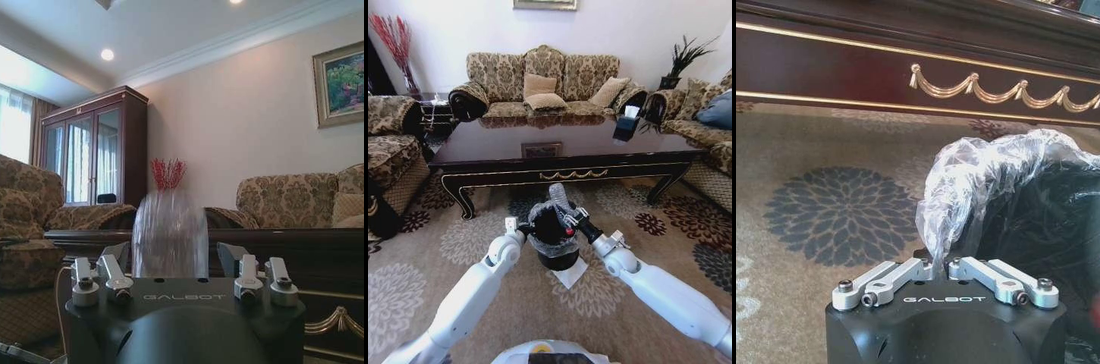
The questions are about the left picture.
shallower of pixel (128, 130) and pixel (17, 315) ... Pixel (17, 315)
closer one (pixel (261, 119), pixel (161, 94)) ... Pixel (261, 119)
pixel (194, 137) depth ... 3.14 m
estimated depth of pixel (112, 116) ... 3.25 m
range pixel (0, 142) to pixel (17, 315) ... 2.97 m
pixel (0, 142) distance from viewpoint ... 3.44 m
